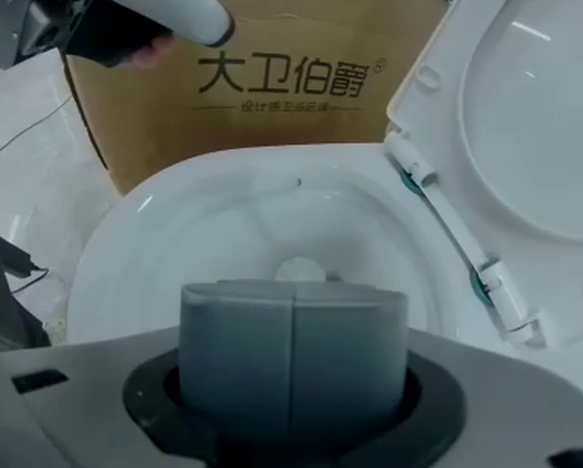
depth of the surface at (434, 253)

24.9 centimeters

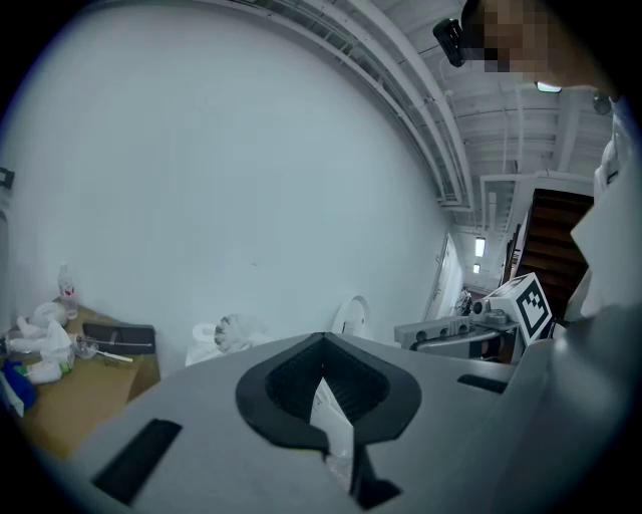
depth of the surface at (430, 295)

225.9 centimeters

